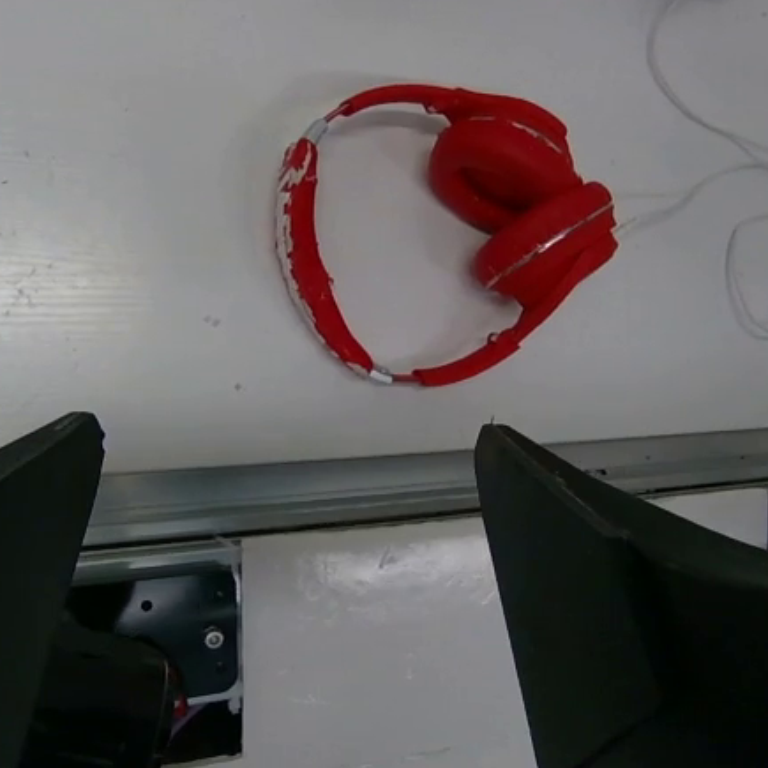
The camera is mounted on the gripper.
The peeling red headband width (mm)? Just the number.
178
